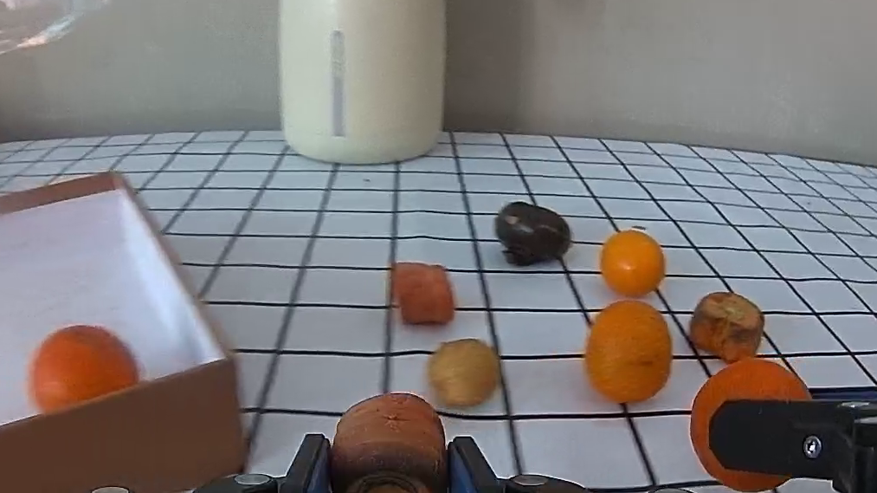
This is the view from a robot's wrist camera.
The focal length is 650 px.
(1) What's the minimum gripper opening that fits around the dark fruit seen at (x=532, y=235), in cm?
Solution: Somewhere near 3.8 centimetres.
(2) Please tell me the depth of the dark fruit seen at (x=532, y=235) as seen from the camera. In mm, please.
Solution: Depth: 334 millimetres.
